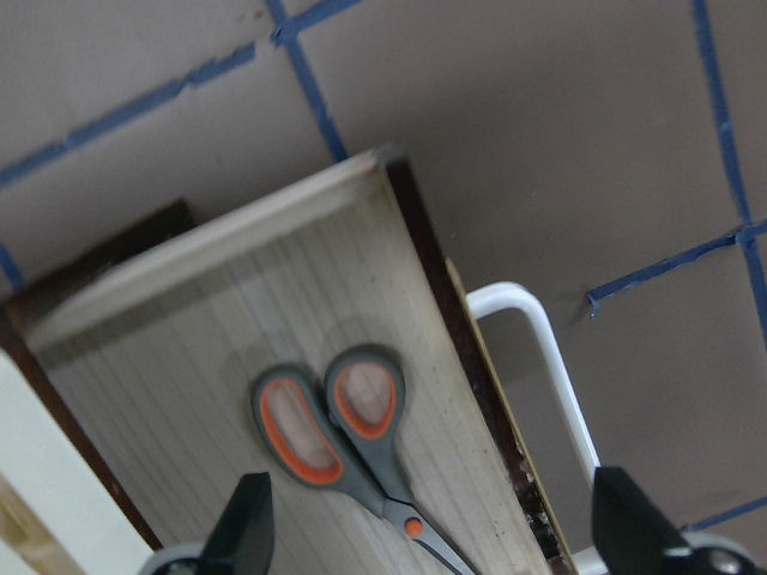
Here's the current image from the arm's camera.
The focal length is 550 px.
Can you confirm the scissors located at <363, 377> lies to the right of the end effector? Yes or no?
no
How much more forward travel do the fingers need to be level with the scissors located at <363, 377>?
0.12 meters
